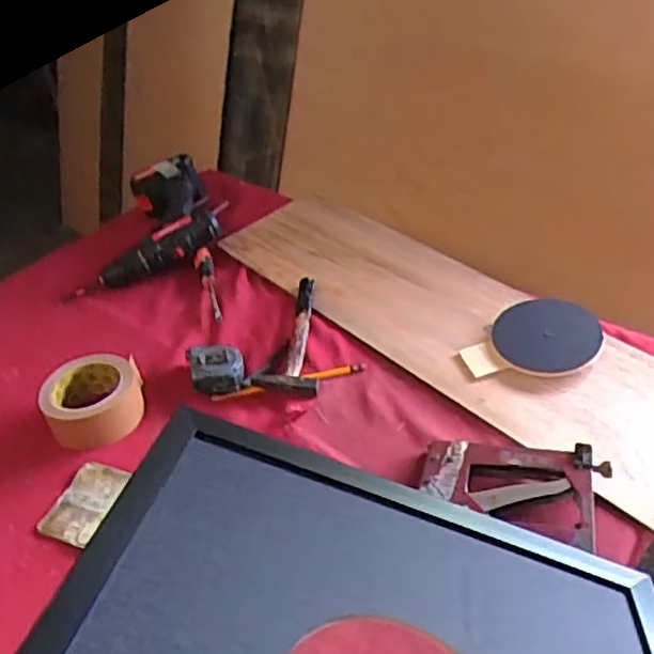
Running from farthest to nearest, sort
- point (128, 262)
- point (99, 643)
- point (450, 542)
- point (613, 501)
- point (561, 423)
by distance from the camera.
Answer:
point (128, 262), point (561, 423), point (613, 501), point (450, 542), point (99, 643)

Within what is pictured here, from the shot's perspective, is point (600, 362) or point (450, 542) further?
point (600, 362)

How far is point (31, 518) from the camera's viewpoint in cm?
69.9

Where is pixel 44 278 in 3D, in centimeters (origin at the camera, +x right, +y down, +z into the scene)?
(-41.3, -7.1, 101.2)

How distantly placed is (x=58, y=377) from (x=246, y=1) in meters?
1.196

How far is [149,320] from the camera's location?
926 mm

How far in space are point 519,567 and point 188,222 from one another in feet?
2.287

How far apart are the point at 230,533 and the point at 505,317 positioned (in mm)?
533

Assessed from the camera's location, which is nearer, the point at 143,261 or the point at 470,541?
the point at 470,541

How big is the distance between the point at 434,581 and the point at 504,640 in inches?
1.93

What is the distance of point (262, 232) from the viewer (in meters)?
1.058

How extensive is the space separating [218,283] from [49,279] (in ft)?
0.826

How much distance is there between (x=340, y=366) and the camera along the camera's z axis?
0.821 meters

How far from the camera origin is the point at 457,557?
17.30 inches

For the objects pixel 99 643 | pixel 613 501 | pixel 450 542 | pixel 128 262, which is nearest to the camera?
pixel 99 643

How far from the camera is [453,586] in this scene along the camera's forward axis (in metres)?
0.412

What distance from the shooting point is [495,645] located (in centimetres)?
38.1

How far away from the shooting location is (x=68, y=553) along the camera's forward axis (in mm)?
663

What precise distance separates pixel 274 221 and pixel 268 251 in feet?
0.235

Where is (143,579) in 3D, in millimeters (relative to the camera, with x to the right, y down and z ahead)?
(-93, 128, 351)

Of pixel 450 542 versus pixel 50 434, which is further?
pixel 50 434

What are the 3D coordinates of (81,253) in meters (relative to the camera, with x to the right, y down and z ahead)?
(-0.367, -0.110, 1.036)

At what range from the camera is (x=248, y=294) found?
0.921m
